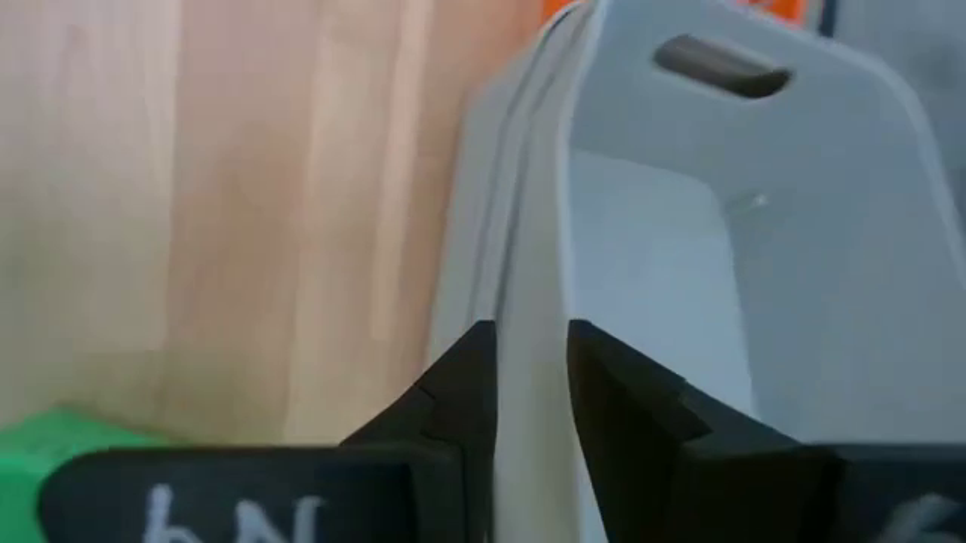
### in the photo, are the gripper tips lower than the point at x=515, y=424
No.

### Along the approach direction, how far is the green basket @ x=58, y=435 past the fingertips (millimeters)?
Still 32 mm.

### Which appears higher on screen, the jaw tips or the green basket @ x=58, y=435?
In the frame, the jaw tips appear higher than the green basket @ x=58, y=435.

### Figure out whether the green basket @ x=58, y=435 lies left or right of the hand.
Left, that's it.

